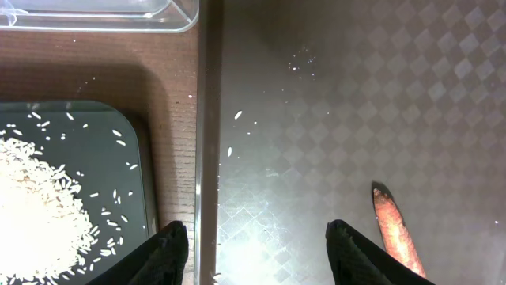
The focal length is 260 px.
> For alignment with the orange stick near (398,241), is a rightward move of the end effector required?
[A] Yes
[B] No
[A] Yes
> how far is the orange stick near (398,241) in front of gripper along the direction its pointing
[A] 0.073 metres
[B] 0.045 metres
[A] 0.073 metres
